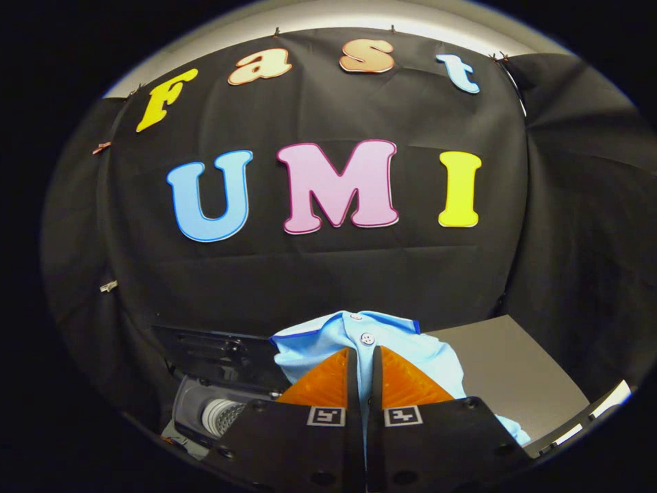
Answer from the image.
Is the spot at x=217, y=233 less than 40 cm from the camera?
No

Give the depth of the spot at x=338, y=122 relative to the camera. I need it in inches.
~23.8 in

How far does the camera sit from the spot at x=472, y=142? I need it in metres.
~0.589 m

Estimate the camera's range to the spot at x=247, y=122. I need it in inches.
~23.8 in

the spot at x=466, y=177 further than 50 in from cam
No

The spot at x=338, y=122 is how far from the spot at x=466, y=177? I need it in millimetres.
~471 mm

